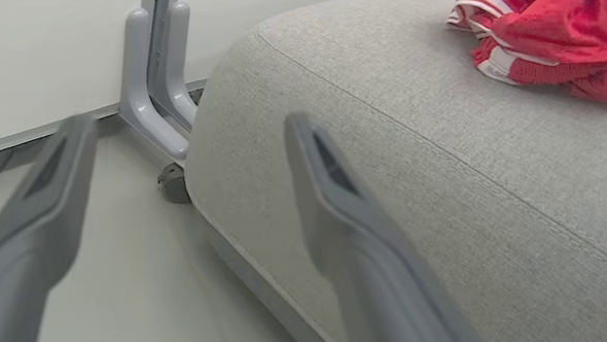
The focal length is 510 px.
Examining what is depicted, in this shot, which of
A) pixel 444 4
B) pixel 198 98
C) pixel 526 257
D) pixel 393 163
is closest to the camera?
pixel 526 257

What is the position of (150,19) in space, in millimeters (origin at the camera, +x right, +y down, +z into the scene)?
(-228, -229, 717)

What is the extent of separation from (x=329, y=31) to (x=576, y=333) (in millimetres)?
305

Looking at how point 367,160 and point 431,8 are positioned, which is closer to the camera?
point 367,160

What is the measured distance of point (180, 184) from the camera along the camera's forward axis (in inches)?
28.97

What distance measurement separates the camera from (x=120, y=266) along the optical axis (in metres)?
0.637

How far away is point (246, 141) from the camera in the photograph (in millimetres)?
498

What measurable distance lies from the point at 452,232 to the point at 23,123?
0.565m

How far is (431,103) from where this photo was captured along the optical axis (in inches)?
16.71

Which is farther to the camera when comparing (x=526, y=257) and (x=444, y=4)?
(x=444, y=4)

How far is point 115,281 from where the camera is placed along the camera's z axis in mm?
620

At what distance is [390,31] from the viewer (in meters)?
0.503

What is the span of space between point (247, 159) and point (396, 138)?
6.17 inches

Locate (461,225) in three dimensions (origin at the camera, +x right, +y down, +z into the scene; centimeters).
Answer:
(10.7, 3.5, 38.4)

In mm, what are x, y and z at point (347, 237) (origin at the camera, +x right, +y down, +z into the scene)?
(6, 9, 74)

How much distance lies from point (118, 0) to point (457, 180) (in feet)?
1.671

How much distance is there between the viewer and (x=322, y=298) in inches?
18.99

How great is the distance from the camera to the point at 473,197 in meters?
0.383

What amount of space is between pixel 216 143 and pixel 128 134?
14.33 inches

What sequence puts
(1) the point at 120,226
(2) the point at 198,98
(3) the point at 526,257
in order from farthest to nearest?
1. (2) the point at 198,98
2. (1) the point at 120,226
3. (3) the point at 526,257

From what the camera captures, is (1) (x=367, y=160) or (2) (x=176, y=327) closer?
(1) (x=367, y=160)

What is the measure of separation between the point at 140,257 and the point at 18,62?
302 mm

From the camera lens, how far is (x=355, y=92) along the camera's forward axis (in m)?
0.438
